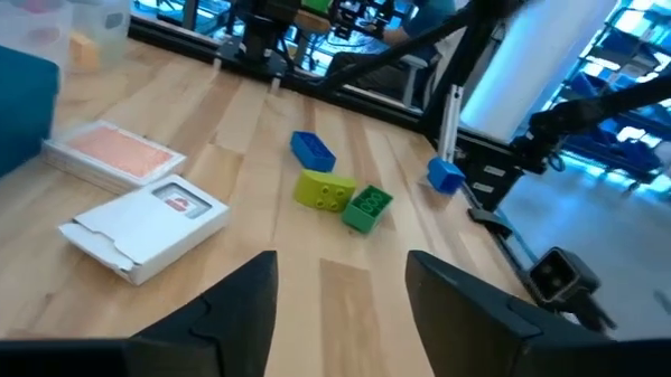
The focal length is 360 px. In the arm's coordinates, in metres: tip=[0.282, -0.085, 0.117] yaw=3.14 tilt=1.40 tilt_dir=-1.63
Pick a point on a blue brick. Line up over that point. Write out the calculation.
Blue brick: pixel (311, 150)
Going straight down, the gripper lands: below the picture
Gap right in the picture ≈ 0.014 m
Gap up in the picture ≈ 0.326 m
Picture right, in the arm's axes = (cos(yaw), sin(yaw)) = (cos(3.14), sin(3.14)) = (-1.000, 0.002)
Picture up, in the arm's axes = (-sin(yaw), cos(yaw)) = (-0.002, -1.000)
Move = gap right × picture right + gap up × picture up = 0.014 × (-1.000, 0.002) + 0.326 × (-0.002, -1.000) = (-0.015, -0.326) m
Goal = tip + move = (0.282, -0.085) + (-0.015, -0.326) = (0.267, -0.411) m
Length of the move = √((-0.015)² + (-0.326)²) = 0.326 m
Lined up to begin with (within 0.02 m)? 0.326 ≥ 0.02, so no
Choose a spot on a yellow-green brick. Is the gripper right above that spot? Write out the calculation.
Yellow-green brick: pixel (326, 191)
Going straight down, the gripper lands: below the picture
Gap right in the picture ≈ 0.033 m
Gap up in the picture ≈ 0.238 m
Picture right, in the arm's axes = (cos(yaw), sin(yaw)) = (cos(3.14), sin(3.14)) = (-1.000, 0.002)
Picture up, in the arm's axes = (-sin(yaw), cos(yaw)) = (-0.002, -1.000)
Move = gap right × picture right + gap up × picture up = 0.033 × (-1.000, 0.002) + 0.238 × (-0.002, -1.000) = (-0.033, -0.238) m
Goal = tip + move = (0.282, -0.085) + (-0.033, -0.238) = (0.249, -0.323) m
Length of the move = √((-0.033)² + (-0.238)²) = 0.240 m
Lined up (within 0.02 m)? 0.240 ≥ 0.02, so no
